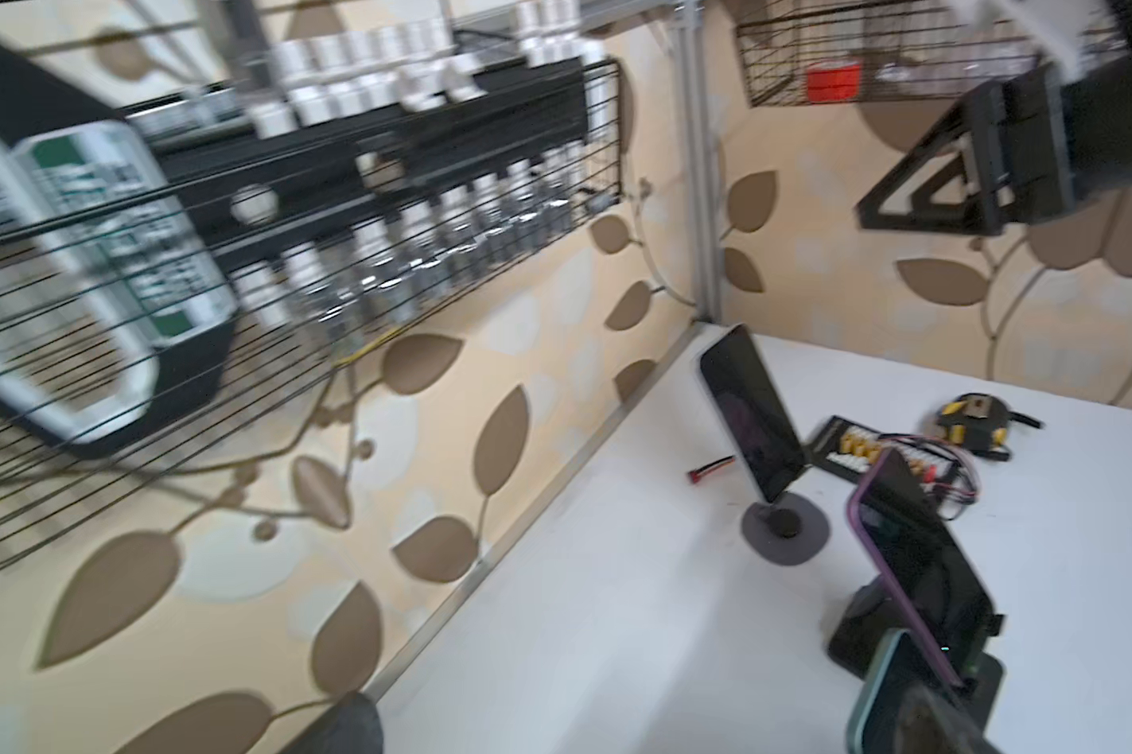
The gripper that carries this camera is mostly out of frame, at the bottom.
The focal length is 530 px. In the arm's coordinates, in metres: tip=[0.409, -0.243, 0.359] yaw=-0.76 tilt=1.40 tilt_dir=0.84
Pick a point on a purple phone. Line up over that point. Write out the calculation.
Purple phone: pixel (937, 592)
Spot straight below the gripper: below the image
Offset right in the image ≈ 0.164 m
Offset up in the image ≈ 0.175 m
Image right, in the arm's axes = (cos(yaw), sin(yaw)) = (cos(-0.76), sin(-0.76)) = (0.725, -0.689)
Image up, in the arm's axes = (-sin(yaw), cos(yaw)) = (0.689, 0.725)
Move = offset right × image right + offset up × image up = 0.164 × (0.725, -0.689) + 0.175 × (0.689, 0.725) = (0.239, 0.014) m
New position = tip + move = (0.409, -0.243) + (0.239, 0.014) = (0.648, -0.229) m
Distance to move = √(0.239² + 0.014²) = 0.239 m
Lined up before the move (within 0.02 m)? 0.239 ≥ 0.02, so no
